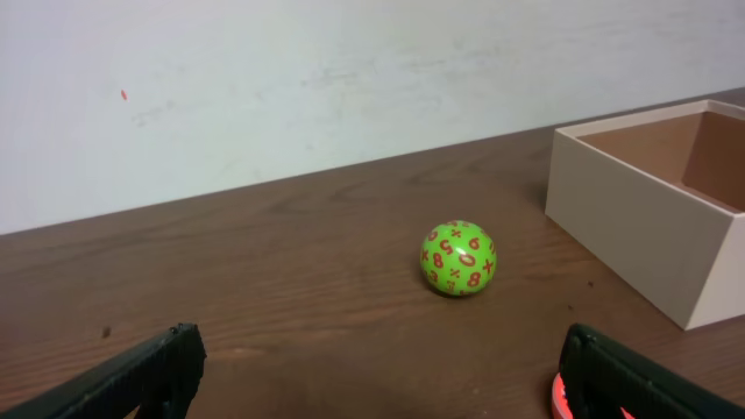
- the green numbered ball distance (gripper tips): 8.9 inches
